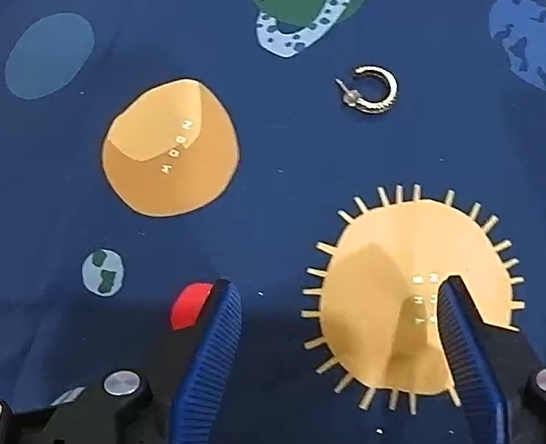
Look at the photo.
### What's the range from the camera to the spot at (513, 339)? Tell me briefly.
Maybe 3.5 inches.

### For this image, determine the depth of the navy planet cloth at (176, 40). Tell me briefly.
Close to 6.8 inches.

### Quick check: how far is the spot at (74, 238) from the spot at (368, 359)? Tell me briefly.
They're about 3.9 inches apart.

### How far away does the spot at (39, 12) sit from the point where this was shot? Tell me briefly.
About 7.1 inches.

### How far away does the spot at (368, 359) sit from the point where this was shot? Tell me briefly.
Somewhere near 5.4 inches.

